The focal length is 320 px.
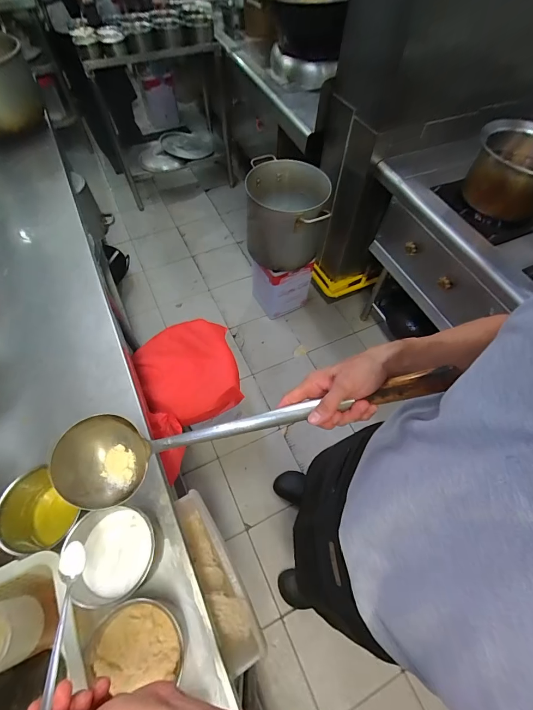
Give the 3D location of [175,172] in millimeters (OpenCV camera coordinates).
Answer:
(-585, -1178, 2095)

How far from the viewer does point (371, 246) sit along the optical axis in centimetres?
139.1

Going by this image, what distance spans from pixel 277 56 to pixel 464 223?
1359mm

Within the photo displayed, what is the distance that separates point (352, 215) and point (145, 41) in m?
1.274

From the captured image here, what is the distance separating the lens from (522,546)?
0.200m

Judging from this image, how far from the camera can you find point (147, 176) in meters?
2.064

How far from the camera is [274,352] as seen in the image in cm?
168.0

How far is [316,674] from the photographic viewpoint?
108.3 cm

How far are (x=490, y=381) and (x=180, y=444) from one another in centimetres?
35.7

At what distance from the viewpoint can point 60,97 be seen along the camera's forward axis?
2.051 meters

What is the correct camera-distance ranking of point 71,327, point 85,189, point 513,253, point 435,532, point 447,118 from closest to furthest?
point 435,532, point 71,327, point 513,253, point 447,118, point 85,189

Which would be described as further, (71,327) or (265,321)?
(265,321)

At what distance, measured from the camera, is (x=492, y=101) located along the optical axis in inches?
48.59

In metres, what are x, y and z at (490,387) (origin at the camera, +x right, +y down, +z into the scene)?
(0.187, 0.027, 0.272)

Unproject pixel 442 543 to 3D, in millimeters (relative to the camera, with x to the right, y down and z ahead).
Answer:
(142, 151, 261)

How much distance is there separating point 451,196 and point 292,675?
5.585 ft

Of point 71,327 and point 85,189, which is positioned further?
point 85,189

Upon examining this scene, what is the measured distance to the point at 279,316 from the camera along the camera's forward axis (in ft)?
5.940

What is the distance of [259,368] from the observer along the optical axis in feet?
5.289

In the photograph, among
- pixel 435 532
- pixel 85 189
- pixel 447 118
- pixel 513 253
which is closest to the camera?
pixel 435 532

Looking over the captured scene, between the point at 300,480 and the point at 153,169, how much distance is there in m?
1.995

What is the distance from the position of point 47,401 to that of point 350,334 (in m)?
1.448

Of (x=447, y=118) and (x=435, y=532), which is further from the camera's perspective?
(x=447, y=118)
